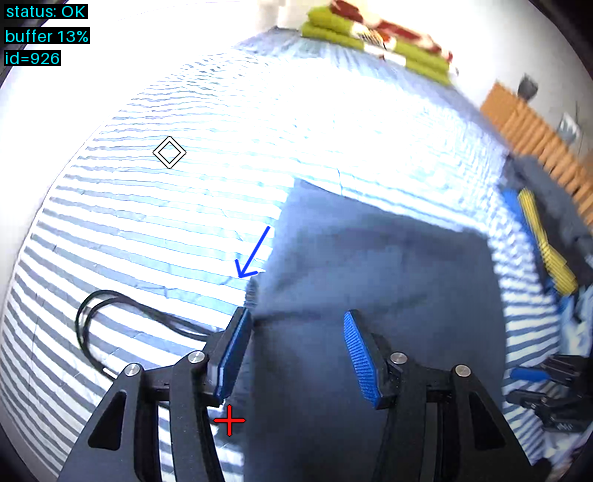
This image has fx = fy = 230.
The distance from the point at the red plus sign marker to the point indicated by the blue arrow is one hundred twenty-two millimetres.
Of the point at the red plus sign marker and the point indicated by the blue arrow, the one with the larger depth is the point indicated by the blue arrow.
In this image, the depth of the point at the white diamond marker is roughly two hundred fifty-four millimetres.
